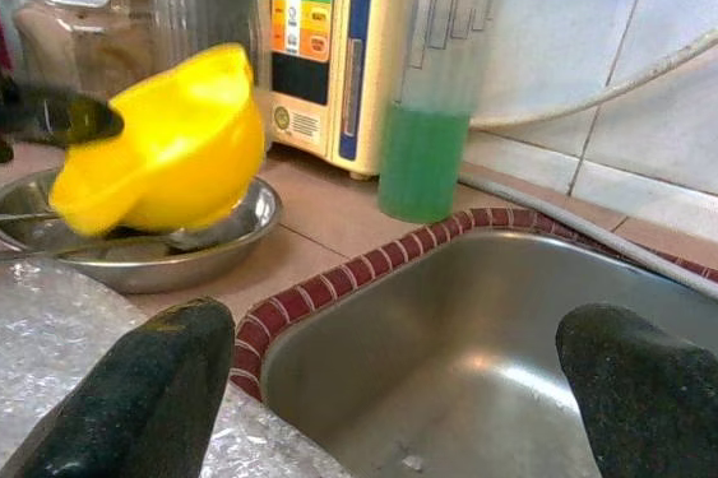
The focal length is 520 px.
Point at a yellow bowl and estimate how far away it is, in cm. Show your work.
Location: (185, 159)
Endpoints: (57, 211), (259, 111)
Apparent size = √((259 − 57)² + (211 − 111)²) = 225 px
True size ≈ 11.8 cm
Depth = focal length × true size ÷ apparent size = 520 × 11.8 ÷ 225 = 27.3 cm
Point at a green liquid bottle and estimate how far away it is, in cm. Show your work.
Location: (422, 147)
Endpoints: (413, 220), (429, 112)
Apparent size = √((429 − 413)² + (220 − 112)²) = 109 px
True size ≈ 8.0 cm
Depth = focal length × true size ÷ apparent size = 520 × 8.0 ÷ 109 = 38.2 cm
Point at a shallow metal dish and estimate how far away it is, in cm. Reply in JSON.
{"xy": [151, 268], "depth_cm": 25.3}
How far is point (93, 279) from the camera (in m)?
0.251
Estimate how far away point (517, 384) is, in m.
0.459
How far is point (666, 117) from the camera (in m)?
0.419
